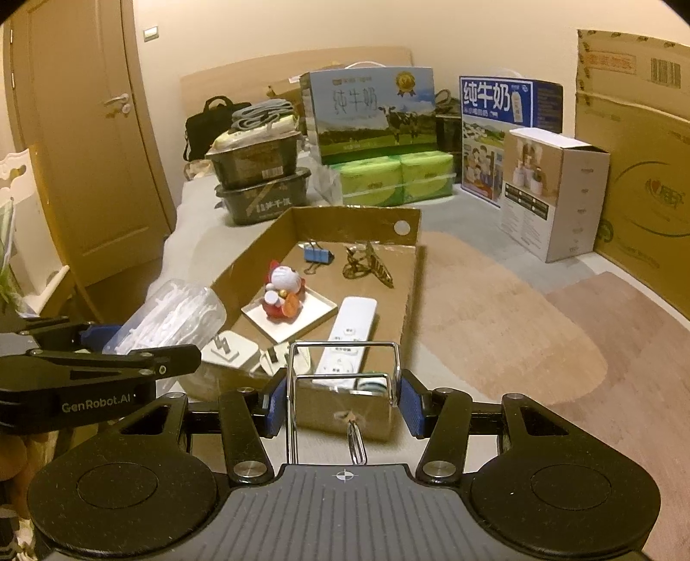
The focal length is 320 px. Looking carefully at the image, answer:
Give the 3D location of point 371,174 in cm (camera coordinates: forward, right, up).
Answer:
(58.7, 5.5, 23.7)

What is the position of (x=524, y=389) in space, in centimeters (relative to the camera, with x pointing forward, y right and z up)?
(26.0, 17.0, -8.5)

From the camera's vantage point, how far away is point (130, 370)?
0.376ft

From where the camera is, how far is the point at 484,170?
602mm

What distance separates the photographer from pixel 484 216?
568mm

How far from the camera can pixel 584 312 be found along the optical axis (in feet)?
1.073

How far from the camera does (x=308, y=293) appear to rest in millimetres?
413

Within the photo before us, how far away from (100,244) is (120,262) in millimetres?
179

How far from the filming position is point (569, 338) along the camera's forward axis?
299 millimetres

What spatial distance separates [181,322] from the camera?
192mm

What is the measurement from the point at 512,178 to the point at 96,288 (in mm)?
2175

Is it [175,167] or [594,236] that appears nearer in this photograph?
[594,236]

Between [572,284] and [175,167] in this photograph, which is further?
[175,167]

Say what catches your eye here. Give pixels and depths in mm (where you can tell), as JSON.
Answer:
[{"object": "red-and-white cat figurine", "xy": [283, 291], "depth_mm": 368}, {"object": "bent metal wire holder", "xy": [345, 345]}, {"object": "blue binder clip", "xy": [317, 255], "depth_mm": 470}, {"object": "door", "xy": [86, 143], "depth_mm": 1187}]

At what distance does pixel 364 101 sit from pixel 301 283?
416 mm

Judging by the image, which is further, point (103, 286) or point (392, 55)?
point (103, 286)

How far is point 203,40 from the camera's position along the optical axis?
1.141 meters

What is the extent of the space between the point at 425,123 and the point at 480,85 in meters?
0.154
